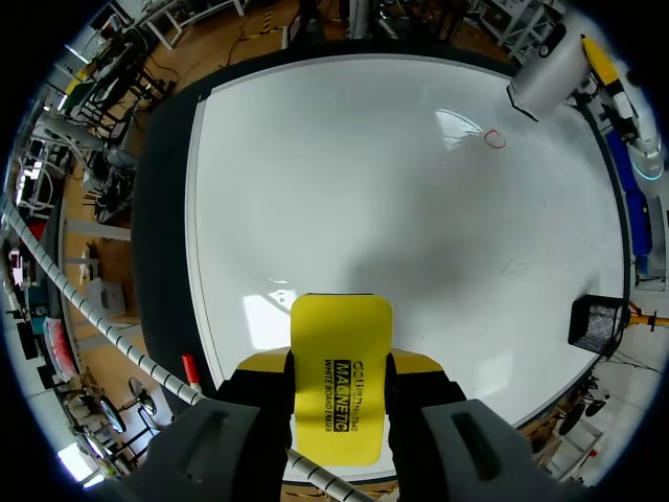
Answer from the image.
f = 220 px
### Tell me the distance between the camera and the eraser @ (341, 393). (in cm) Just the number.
8.6

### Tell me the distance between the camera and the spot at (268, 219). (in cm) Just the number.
20.4

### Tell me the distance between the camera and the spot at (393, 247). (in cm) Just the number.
19.9

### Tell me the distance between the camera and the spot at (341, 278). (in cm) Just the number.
20.0

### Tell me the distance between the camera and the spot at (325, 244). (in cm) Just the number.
20.1

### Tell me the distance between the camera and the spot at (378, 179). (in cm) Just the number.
20.3

